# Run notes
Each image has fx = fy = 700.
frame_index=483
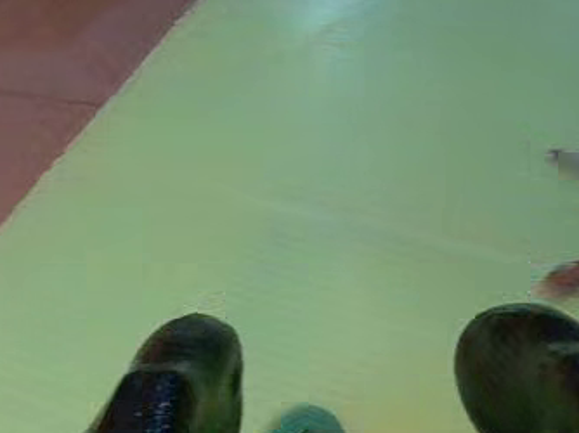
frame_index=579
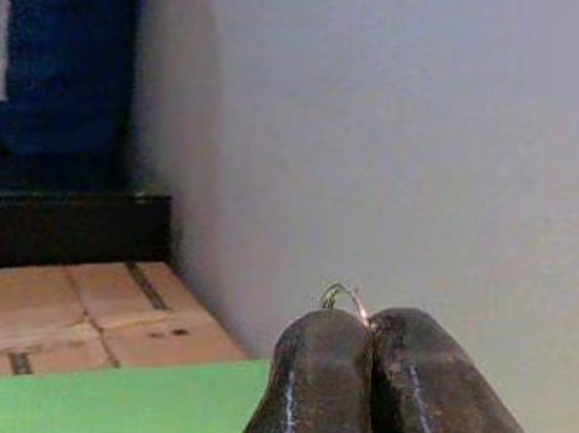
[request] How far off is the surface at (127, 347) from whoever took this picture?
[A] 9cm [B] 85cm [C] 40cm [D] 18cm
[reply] [B] 85cm
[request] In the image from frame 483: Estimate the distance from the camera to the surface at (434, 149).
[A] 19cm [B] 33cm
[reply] [A] 19cm
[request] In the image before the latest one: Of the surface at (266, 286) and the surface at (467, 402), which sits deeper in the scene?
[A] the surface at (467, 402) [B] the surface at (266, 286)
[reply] [B] the surface at (266, 286)
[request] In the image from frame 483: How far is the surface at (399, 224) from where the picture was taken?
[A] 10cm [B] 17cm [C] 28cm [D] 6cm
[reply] [B] 17cm
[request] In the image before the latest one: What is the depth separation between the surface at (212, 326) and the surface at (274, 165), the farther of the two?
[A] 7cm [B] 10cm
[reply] [B] 10cm
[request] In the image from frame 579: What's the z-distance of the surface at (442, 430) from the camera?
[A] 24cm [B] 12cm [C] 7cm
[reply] [C] 7cm
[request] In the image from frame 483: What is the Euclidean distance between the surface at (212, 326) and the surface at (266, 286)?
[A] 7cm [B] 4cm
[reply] [A] 7cm
